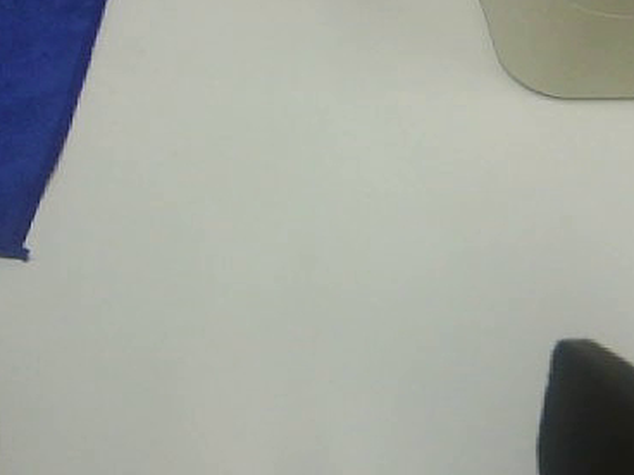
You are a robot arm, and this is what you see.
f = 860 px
Prompt: Point (x=507, y=405): less than 200 millimetres from camera? Return a boolean.
Response: False

Prompt: please estimate depth for point (x=255, y=21)
Response: It's roughly 429 millimetres from the lens.

Prompt: Camera distance of point (x=495, y=259)?
Response: That's 377 millimetres.

Prompt: depth from camera for point (x=114, y=343)
Response: Somewhere near 338 millimetres.

